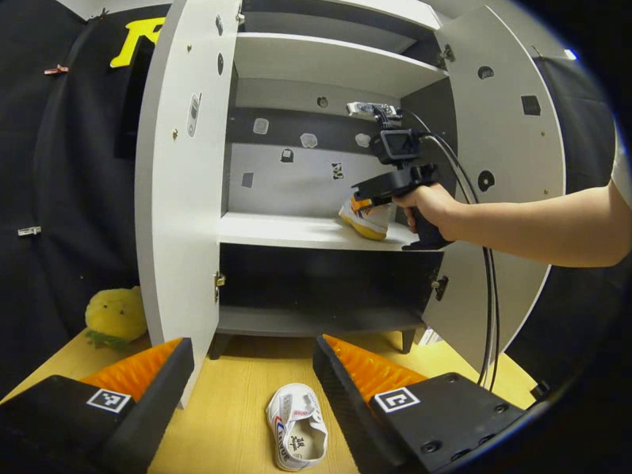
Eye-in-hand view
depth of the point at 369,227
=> It's about 46.1 cm away.
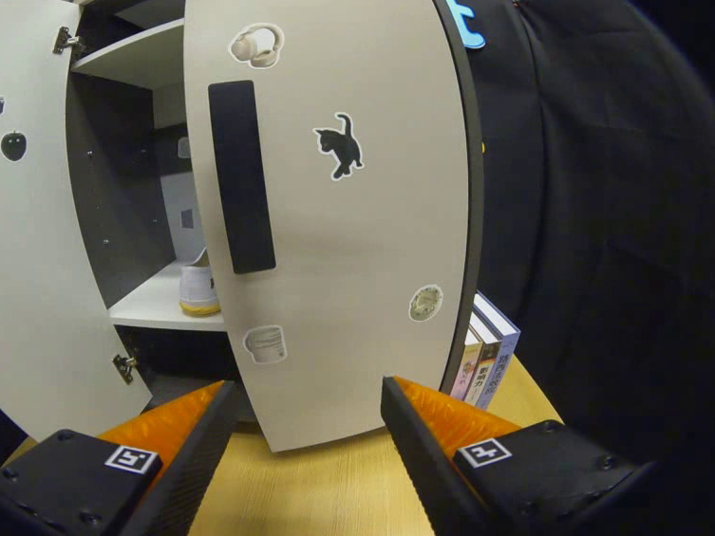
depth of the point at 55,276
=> It's about 22.7 cm away.
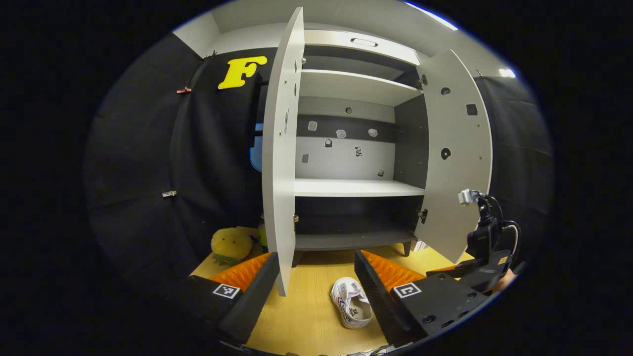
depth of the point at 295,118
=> It's about 37.5 cm away.
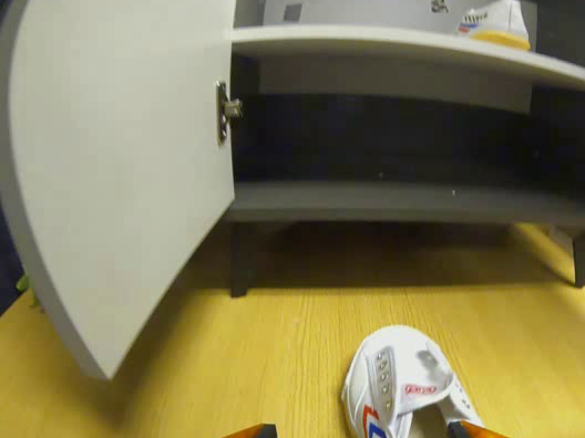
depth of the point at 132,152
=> It's about 17.0 cm away.
